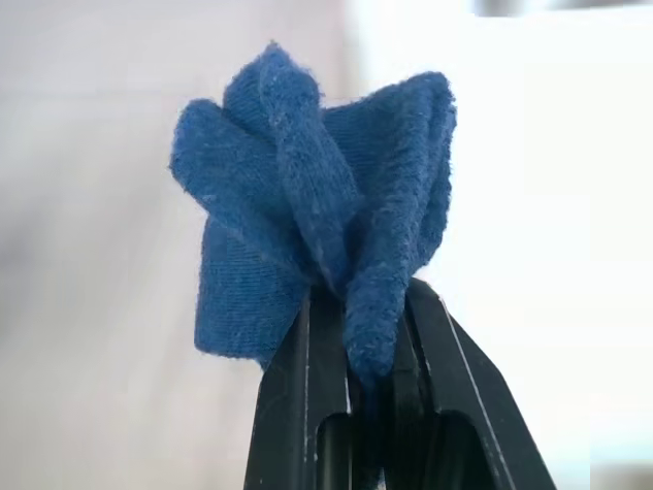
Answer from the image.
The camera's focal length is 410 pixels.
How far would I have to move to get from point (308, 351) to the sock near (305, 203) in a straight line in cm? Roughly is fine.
3 cm.

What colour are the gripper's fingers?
Black

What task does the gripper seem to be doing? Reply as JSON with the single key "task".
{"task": "holding up a piece of fabric"}

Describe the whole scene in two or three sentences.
A dark gripper holds a crumpled piece of blue knitted fabric between its fingers. The background is pale and badly blurred, with a bright white area on the right and a greyish-beige area on the left.

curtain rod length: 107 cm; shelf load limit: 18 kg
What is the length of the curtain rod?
107 cm

